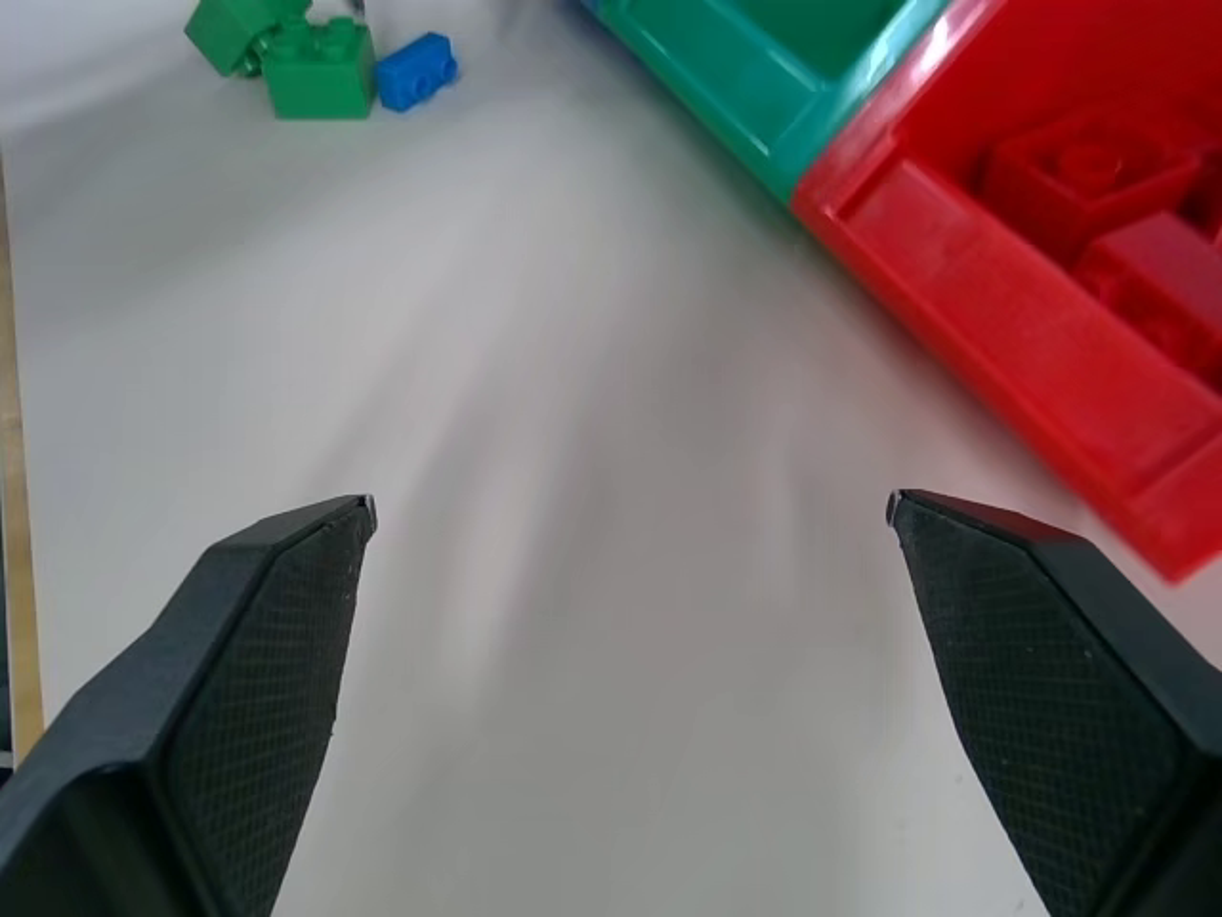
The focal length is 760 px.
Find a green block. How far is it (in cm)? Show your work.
Pixel: (316, 65)
Edge pixels: (264, 68), (373, 68)
Apparent size = 373 - 264 = 109 px
True size ≈ 3.5 cm
Depth = focal length × true size / apparent size = 760 × 3.5 / 109 = 24.4 cm
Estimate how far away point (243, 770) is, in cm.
6.4
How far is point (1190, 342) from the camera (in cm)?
14.1
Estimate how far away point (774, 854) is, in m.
0.126
